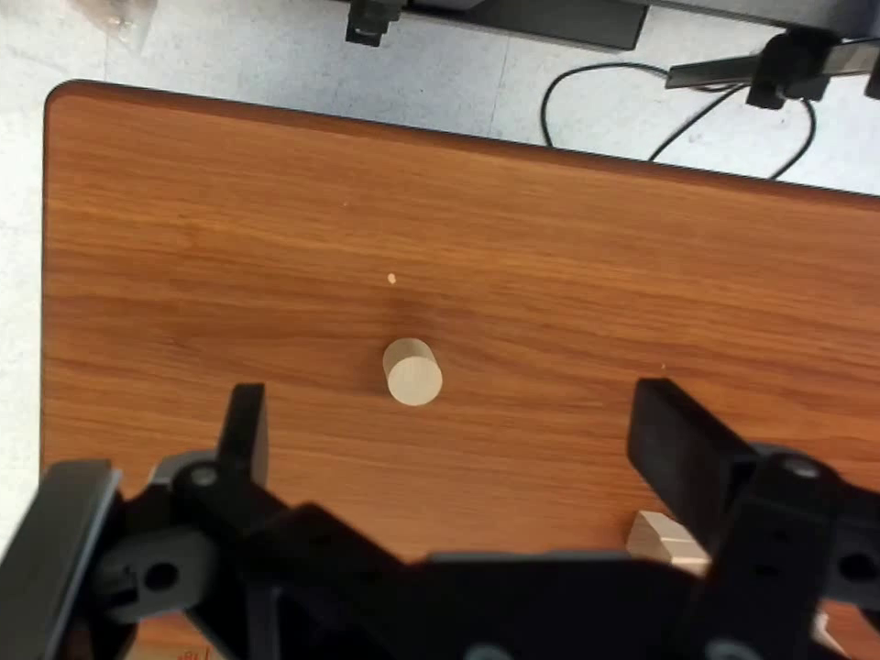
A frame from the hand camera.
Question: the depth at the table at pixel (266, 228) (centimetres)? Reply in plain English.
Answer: The camera is separated from the table at pixel (266, 228) by 37.4 cm.

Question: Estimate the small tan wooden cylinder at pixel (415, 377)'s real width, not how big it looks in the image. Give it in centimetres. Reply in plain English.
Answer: A gripper closing on the small tan wooden cylinder at pixel (415, 377) needs an opening of about 2.9 cm.

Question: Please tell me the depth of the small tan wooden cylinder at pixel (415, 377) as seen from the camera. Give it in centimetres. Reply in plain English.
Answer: The small tan wooden cylinder at pixel (415, 377) has a depth from the camera of 35.9 cm.

